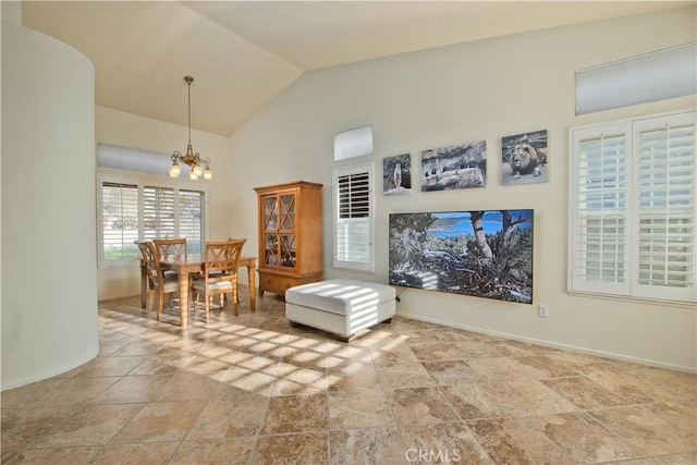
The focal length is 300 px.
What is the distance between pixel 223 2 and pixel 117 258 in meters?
4.21

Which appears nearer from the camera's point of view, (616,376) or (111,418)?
(111,418)

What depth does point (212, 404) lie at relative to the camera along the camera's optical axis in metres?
2.04

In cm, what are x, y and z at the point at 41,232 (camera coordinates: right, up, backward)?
(-250, 0, -245)

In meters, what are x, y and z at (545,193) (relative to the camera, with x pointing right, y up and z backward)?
(1.94, 0.39, -2.96)

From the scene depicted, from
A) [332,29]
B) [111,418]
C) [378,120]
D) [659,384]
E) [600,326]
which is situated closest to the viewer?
[111,418]

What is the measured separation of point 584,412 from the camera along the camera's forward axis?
194 cm

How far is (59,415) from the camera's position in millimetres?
1938

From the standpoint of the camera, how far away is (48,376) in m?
2.43

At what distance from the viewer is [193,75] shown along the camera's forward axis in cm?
455

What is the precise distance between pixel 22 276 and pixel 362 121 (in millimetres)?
3894

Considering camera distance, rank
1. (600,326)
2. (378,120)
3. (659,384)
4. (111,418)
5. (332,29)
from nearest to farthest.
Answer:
(111,418) < (659,384) < (600,326) < (332,29) < (378,120)

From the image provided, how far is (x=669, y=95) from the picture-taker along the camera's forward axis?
247 centimetres

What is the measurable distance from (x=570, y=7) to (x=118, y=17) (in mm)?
4589

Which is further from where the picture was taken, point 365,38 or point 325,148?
point 325,148

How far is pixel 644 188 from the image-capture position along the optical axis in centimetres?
252

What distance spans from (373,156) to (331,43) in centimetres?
149

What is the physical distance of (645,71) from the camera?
2545 millimetres

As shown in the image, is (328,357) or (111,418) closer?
(111,418)

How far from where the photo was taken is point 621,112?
8.58 feet

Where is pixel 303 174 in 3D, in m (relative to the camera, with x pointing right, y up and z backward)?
(-0.77, 0.99, -5.14)

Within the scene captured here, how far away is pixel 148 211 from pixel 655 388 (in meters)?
6.76

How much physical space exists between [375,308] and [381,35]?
10.2 feet
